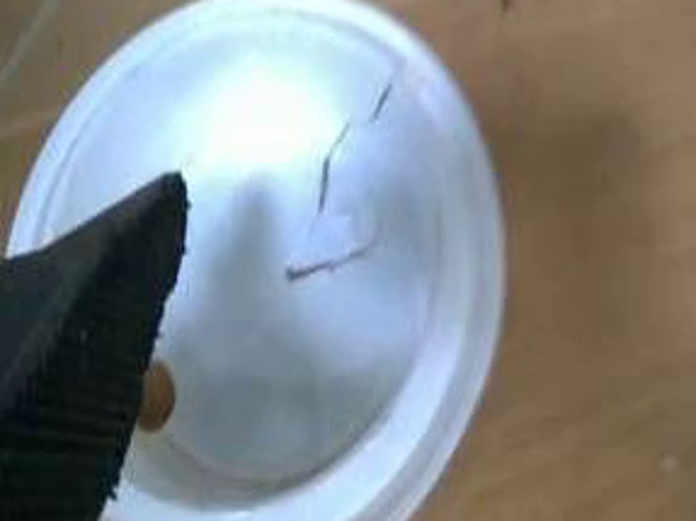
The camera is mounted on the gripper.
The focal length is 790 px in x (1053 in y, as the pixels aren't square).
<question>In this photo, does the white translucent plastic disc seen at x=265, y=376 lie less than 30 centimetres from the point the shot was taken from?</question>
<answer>Yes.</answer>
